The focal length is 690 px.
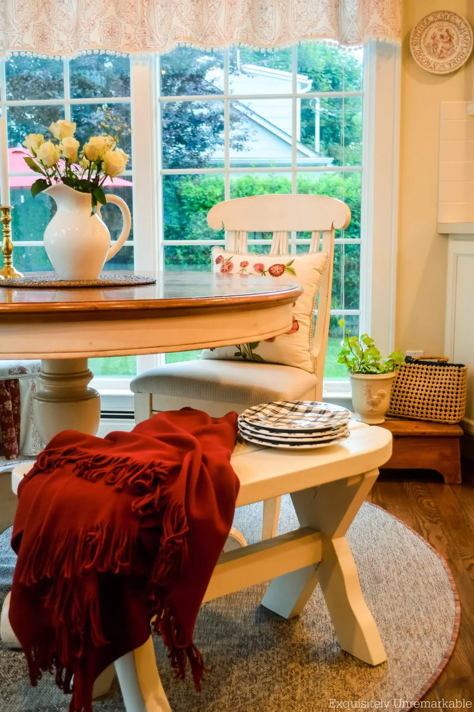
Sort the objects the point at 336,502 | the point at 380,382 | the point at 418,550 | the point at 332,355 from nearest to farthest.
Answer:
1. the point at 336,502
2. the point at 418,550
3. the point at 380,382
4. the point at 332,355

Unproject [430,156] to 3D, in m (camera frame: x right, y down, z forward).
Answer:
(0.87, -0.90, 3.09)

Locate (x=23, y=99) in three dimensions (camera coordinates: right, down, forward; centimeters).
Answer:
(-104, -125, 335)

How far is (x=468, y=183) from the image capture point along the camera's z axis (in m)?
3.07

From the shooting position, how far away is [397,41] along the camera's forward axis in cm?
291

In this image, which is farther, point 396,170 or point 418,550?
point 396,170

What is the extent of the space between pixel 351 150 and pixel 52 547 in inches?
102

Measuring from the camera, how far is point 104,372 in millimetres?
3535

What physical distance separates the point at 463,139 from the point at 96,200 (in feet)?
6.50

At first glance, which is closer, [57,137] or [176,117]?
[57,137]

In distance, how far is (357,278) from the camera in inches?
130

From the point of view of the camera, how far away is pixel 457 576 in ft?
6.40

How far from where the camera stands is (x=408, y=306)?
3.19m

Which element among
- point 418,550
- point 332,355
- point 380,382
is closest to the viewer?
point 418,550

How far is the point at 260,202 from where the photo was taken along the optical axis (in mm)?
2490

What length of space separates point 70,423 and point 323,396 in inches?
68.0

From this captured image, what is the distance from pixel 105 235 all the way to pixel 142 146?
1.66 m

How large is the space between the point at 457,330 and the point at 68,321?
7.30 ft

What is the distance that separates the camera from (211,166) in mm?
3303

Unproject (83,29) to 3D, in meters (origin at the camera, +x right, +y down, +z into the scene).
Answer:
(-0.67, -1.43, 3.00)

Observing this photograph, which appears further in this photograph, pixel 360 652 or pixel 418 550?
pixel 418 550

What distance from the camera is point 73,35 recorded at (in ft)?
9.91

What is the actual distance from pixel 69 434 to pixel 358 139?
2380 millimetres
